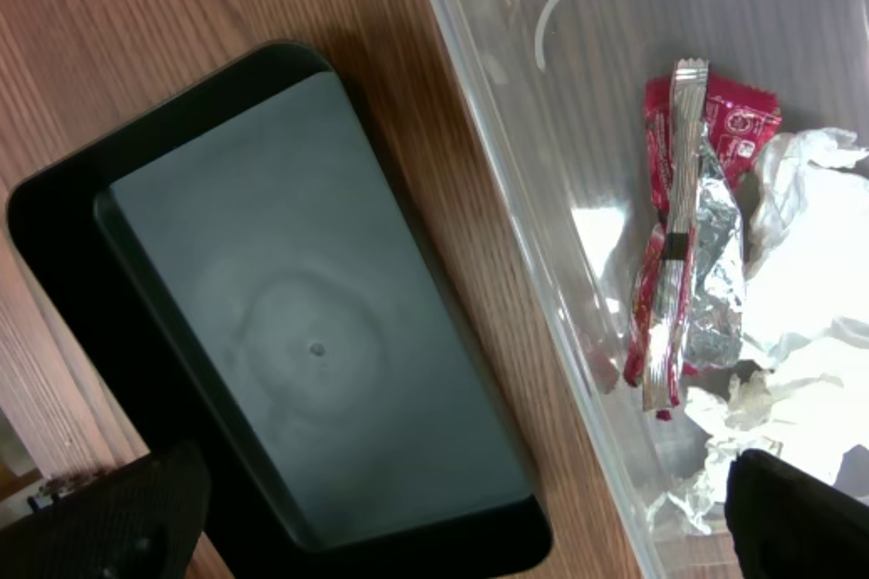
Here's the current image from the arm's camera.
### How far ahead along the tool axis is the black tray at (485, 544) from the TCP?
13.7 centimeters

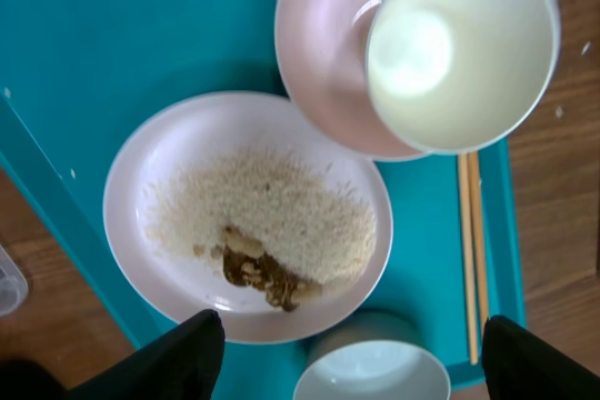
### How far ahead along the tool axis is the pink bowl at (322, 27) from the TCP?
14.6 centimeters

